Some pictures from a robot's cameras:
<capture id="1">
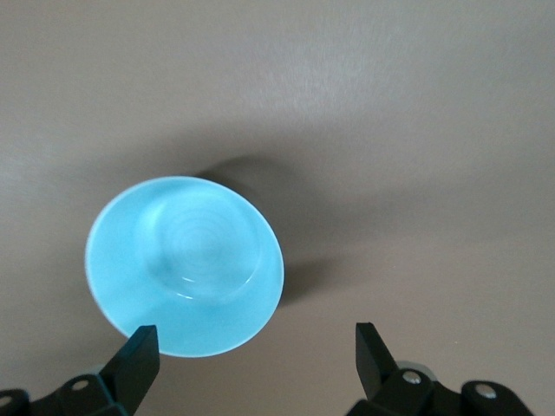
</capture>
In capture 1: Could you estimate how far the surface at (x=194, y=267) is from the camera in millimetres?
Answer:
I'd say 254mm.
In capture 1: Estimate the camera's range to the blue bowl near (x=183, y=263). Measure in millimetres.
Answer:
254mm or so.
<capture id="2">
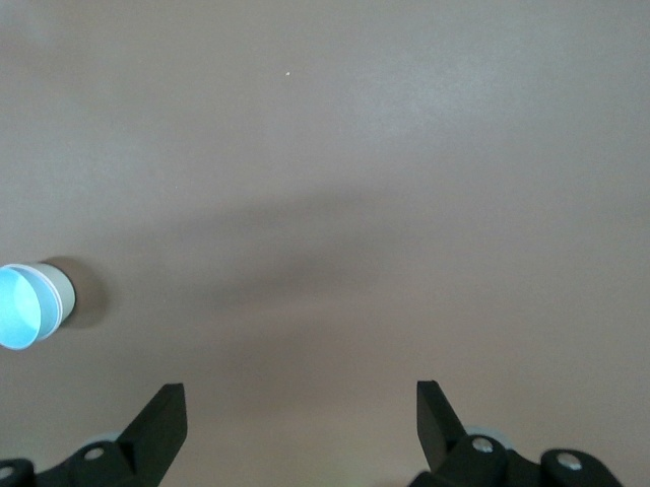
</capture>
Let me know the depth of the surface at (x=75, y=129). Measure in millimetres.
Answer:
Around 558mm.
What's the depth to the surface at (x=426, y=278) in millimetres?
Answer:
It's 561mm away.
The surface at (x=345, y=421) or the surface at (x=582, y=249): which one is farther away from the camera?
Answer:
Farther: the surface at (x=345, y=421)
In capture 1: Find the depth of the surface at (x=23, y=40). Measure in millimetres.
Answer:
Depth: 215mm.
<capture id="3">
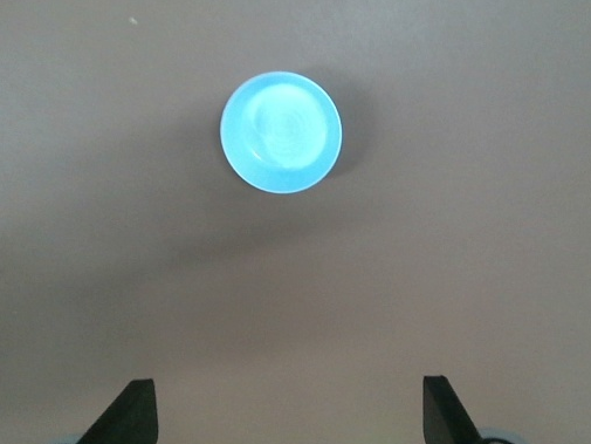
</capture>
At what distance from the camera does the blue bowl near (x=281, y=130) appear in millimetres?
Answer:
About 489mm from the camera.
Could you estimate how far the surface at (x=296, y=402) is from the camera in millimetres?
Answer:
611mm, roughly.
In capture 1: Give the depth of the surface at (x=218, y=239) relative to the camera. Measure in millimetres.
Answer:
It's roughly 249mm from the lens.
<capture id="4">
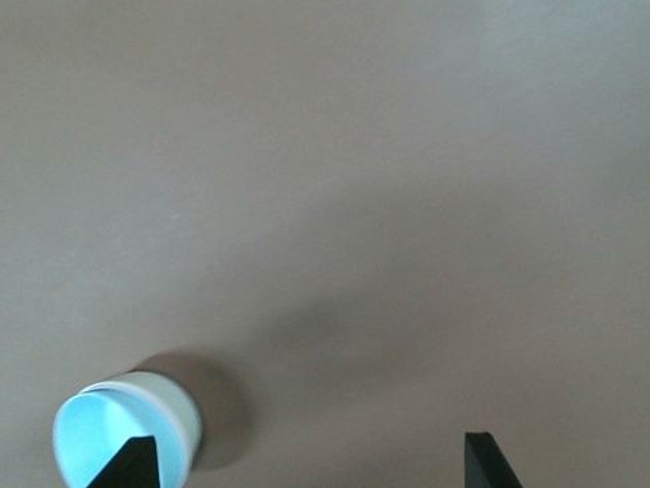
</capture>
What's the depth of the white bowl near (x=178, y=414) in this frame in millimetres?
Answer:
Somewhere near 441mm.
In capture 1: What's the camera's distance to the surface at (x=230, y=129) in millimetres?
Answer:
I'd say 230mm.
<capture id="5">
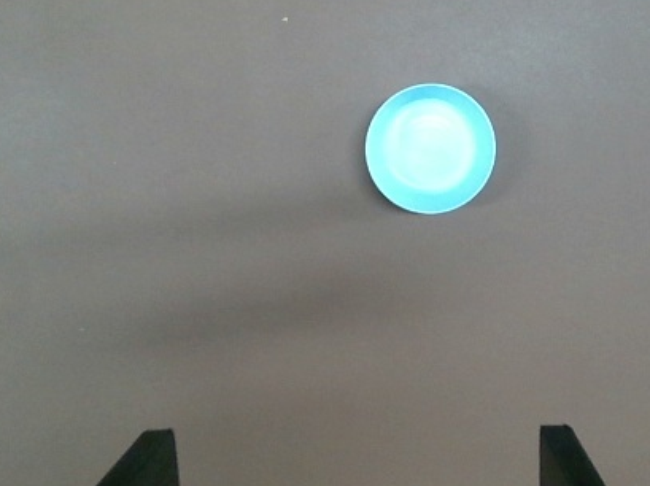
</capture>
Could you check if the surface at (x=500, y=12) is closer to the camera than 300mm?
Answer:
No.
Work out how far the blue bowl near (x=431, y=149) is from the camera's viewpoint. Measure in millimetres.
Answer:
The blue bowl near (x=431, y=149) sits about 589mm away.
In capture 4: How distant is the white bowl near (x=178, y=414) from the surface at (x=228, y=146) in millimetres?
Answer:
~228mm
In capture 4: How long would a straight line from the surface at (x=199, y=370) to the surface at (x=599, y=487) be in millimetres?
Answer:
345mm or so.
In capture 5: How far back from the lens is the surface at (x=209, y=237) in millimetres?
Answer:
It's 645mm away.
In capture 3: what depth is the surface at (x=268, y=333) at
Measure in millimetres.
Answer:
578mm, roughly.
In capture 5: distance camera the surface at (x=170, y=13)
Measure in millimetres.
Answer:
Somewhere near 605mm.
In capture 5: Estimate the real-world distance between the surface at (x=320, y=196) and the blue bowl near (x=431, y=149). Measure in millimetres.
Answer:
Around 120mm.
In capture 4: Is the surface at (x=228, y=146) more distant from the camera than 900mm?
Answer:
No.
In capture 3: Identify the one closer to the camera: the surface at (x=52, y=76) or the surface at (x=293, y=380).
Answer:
The surface at (x=52, y=76) is the nearer one.
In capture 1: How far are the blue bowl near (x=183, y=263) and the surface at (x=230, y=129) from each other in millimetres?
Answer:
It's about 106mm.
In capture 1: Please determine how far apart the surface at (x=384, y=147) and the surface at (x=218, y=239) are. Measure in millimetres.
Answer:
Straight line: 136mm.
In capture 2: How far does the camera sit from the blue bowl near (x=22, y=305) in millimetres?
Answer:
That's 579mm.
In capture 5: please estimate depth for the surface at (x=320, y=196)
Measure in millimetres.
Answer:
Somewhere near 621mm.
